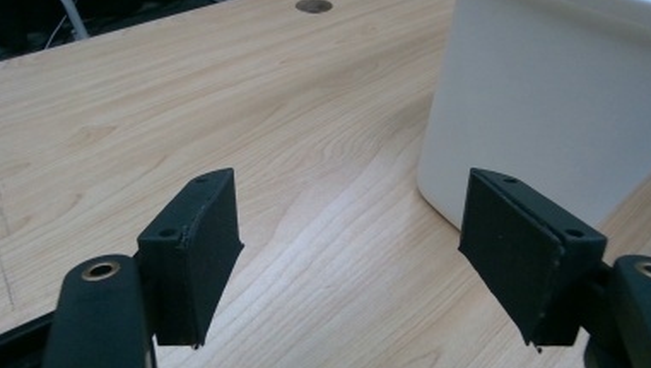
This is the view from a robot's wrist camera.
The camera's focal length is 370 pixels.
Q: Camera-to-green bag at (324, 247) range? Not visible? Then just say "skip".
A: skip
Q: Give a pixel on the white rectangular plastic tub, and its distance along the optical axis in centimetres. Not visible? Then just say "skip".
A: (559, 96), 15.3 centimeters
